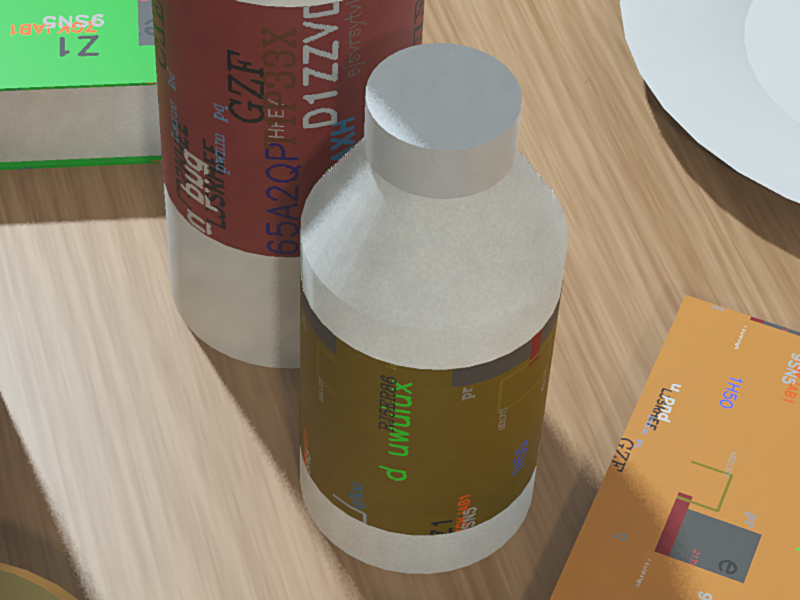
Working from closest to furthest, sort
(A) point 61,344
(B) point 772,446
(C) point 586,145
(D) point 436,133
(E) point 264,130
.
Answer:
(D) point 436,133
(E) point 264,130
(B) point 772,446
(A) point 61,344
(C) point 586,145

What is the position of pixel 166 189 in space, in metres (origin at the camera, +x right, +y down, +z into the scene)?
(-0.055, -0.026, 0.500)

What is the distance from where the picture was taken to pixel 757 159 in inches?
21.69

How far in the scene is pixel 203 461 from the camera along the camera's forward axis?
49.6 cm

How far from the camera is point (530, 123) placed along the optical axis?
57.6 centimetres

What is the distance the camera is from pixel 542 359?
442 millimetres

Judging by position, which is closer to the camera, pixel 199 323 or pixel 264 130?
pixel 264 130

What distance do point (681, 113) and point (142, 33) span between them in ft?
0.470

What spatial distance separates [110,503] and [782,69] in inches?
9.02

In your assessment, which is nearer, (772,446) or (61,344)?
(772,446)

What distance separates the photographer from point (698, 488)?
478mm

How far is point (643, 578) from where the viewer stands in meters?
0.462

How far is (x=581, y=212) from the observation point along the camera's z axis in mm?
555

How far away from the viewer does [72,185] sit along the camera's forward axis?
55.4cm

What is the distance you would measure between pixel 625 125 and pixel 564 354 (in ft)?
0.278

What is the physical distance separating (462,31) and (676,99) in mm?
70

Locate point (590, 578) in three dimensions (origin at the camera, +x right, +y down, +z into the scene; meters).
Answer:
(0.041, 0.061, 0.461)

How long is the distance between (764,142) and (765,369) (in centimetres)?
8.1

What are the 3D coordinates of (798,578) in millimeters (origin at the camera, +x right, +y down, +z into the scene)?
(87, 61, 463)

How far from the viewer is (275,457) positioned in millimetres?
498

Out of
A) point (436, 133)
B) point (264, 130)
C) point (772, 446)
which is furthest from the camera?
point (772, 446)

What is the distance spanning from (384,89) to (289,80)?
45mm
